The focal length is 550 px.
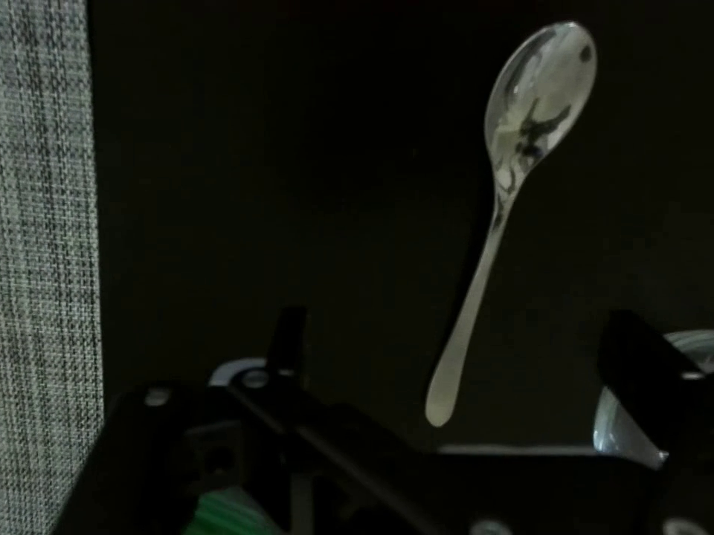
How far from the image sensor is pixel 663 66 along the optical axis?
196 millimetres

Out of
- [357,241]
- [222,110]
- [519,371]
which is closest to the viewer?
[222,110]

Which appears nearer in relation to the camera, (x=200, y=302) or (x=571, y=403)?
(x=200, y=302)

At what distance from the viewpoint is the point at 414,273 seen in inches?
8.99

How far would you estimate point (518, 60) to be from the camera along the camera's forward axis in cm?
18.2

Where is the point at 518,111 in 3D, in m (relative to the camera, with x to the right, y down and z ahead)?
(0.056, -0.054, 0.189)

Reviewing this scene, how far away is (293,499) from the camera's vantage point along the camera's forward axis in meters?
0.097

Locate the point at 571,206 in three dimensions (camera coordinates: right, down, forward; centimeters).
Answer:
(8.5, -2.4, 21.8)

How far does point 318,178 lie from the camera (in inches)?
8.30

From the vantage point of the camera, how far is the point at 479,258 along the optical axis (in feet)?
0.741

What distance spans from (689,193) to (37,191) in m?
0.254

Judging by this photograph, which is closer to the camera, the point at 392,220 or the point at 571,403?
the point at 392,220

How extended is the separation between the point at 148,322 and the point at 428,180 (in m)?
0.133

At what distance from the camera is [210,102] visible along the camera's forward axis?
0.650 feet

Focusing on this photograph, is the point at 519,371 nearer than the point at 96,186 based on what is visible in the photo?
No

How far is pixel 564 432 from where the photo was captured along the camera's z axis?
0.870 ft

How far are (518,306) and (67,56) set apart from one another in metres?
0.199

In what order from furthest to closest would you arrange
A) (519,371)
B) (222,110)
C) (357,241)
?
1. (519,371)
2. (357,241)
3. (222,110)

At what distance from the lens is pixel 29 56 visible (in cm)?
18.9

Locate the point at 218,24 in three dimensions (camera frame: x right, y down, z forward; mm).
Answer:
(-48, -84, 187)

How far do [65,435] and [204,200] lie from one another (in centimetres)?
13.9

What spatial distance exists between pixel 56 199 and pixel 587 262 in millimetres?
215
